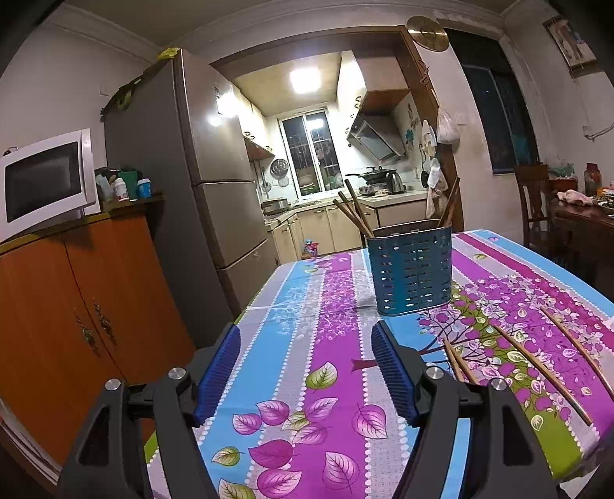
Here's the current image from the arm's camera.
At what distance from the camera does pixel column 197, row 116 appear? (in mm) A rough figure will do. Approx. 826 mm
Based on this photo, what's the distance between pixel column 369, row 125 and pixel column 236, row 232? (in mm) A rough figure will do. Approx. 1879 mm
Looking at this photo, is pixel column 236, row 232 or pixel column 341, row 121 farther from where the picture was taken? Pixel column 341, row 121
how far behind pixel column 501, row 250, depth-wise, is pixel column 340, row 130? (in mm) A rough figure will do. Approx. 2889 mm
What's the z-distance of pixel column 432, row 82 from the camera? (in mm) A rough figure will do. Approx. 1196 mm
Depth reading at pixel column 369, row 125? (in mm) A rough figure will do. Approx. 2148 mm
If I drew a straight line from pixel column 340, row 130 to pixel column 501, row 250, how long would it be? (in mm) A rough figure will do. Approx. 3431 mm
